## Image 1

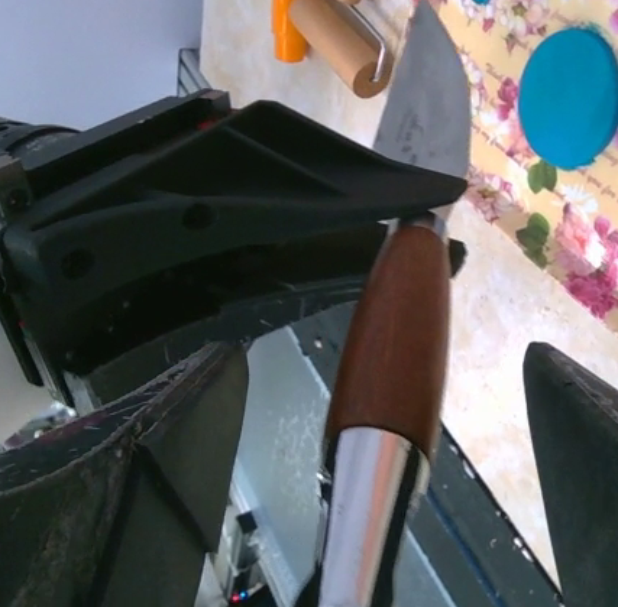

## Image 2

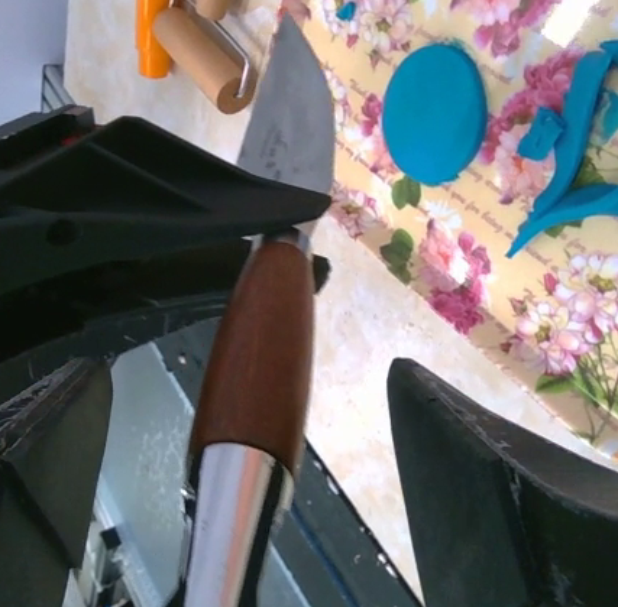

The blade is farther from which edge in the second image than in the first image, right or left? Right
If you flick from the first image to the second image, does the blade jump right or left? Left
